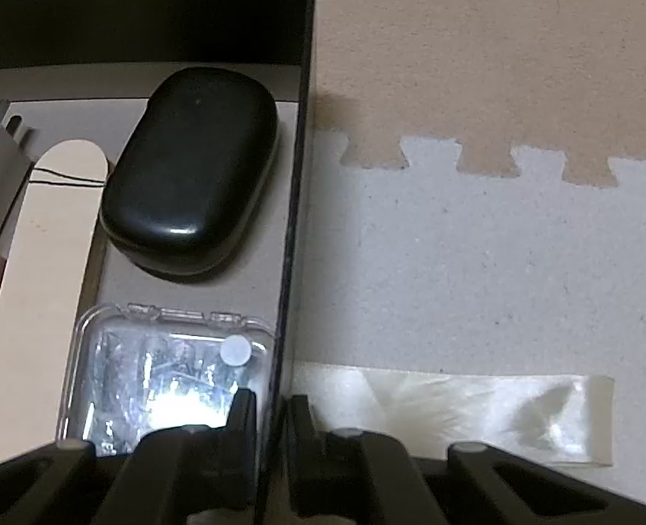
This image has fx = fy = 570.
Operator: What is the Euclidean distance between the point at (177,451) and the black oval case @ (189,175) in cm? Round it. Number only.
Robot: 12
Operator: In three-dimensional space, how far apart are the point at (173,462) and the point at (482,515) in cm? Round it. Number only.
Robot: 4
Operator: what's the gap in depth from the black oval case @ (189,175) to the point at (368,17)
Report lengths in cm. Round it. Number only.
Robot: 7
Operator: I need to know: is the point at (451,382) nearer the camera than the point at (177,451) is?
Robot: no
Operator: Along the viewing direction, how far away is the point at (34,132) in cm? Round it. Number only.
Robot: 22
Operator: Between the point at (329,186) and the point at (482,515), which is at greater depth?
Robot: point at (329,186)
